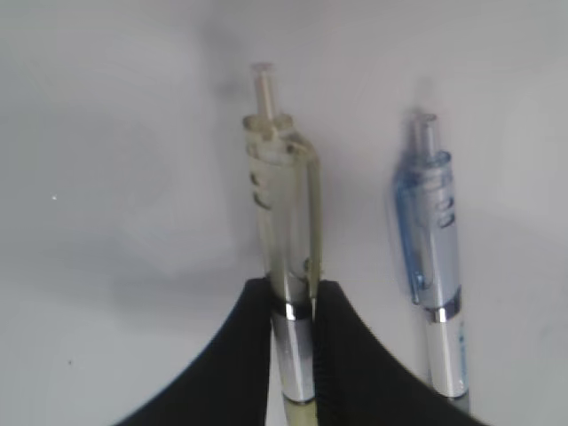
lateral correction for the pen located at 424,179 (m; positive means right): +0.036
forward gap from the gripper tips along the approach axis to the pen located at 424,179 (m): 0.014
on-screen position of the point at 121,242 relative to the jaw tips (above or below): above
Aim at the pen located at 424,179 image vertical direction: up
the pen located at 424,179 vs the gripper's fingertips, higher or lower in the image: higher
